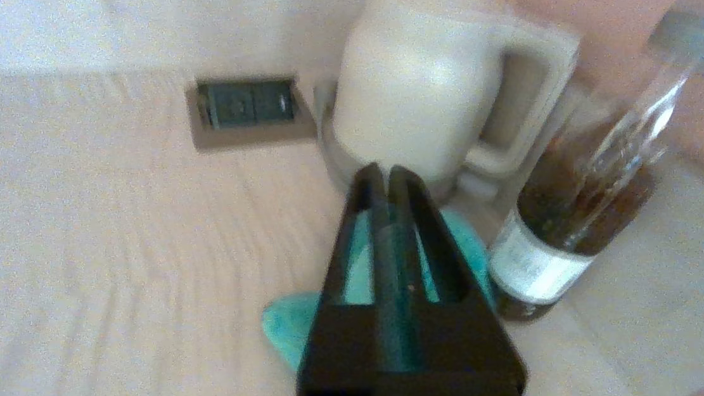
depth from camera for the tea bottle @ (582, 206)
In meters, please. Answer: 0.230 m
Who is nearer to the camera, pixel (614, 110) or pixel (252, 175)? Answer: pixel (614, 110)
Given pixel (647, 107) and pixel (109, 66), return the one farther from the camera. Answer: pixel (109, 66)
Report the depth value at pixel (655, 198). In meters, please. Answer: 0.253 m
